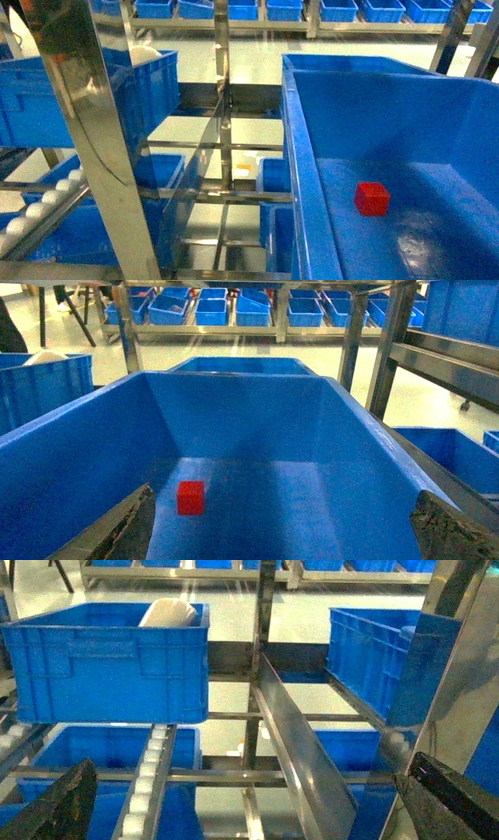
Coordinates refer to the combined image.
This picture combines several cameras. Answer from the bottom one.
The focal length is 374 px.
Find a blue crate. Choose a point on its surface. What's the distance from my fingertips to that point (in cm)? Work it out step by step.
Where the fingertips would meet: at (252, 772), depth ≈ 10.0 cm
Blue crate: at (107, 669), depth ≈ 58.8 cm
Ahead = object depth - fingertip depth = 58.8 - 10.0 = 48.8 cm
Right of the fingertips ≈ -18.7 cm
Down from the fingertips ≈ -5.1 cm
Total distance = √(ahead² + right² + down²) = √(48.8² + (-18.7)² + (-5.1)²) = 52.5 cm
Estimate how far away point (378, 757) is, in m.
0.29
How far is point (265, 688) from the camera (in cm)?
85.3
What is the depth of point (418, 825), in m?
0.10
